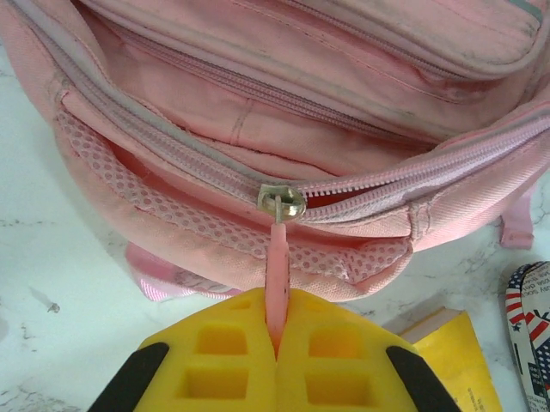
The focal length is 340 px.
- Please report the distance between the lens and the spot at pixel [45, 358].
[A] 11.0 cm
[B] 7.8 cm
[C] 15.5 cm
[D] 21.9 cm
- C
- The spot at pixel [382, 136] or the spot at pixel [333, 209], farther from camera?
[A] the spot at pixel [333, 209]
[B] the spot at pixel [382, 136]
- B
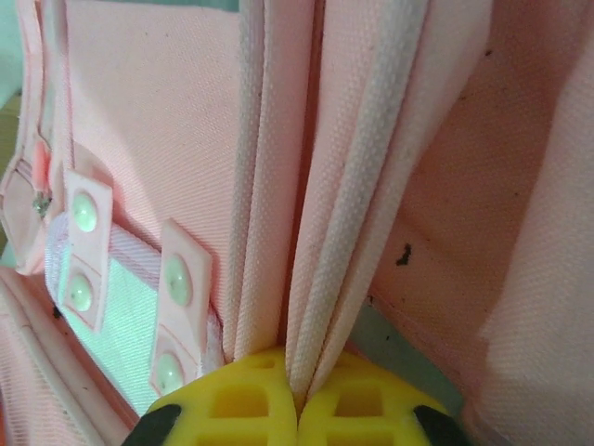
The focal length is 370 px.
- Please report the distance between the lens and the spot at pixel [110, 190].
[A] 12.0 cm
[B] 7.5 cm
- A
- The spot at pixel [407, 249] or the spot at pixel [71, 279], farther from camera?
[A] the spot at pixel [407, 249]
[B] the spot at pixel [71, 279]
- B
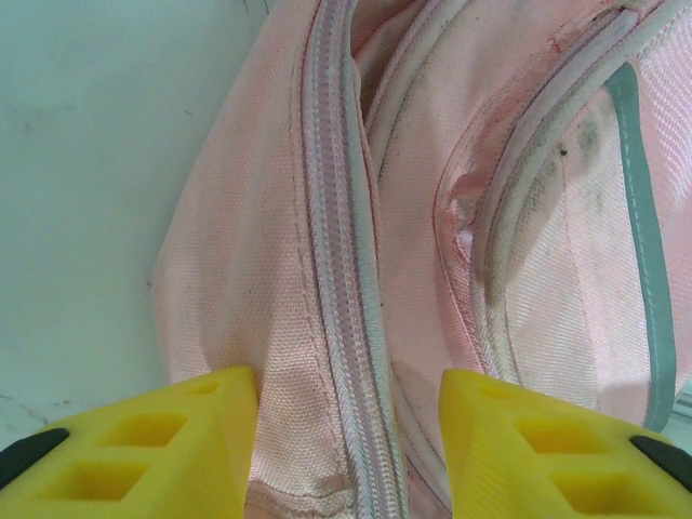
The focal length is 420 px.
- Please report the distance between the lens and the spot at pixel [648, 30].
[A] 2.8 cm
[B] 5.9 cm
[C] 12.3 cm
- C
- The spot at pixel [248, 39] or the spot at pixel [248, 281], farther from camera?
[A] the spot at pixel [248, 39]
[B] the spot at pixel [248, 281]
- A
